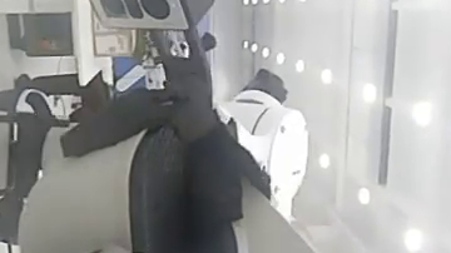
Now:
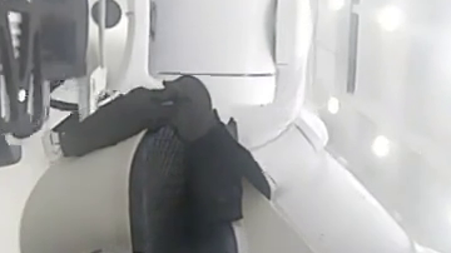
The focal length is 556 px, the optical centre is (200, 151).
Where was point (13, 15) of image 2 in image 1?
moved
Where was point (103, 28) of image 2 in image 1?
hidden
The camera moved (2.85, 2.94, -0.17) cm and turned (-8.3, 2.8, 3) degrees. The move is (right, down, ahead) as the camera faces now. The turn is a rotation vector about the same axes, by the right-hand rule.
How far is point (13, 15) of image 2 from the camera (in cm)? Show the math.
Same point in image 1: it moved, so can't triangulate
Estimated depth ≈ 18.8 cm
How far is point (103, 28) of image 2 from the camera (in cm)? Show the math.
Same point in image 1: hidden, so can't triangulate
Estimated depth ≈ 27.3 cm
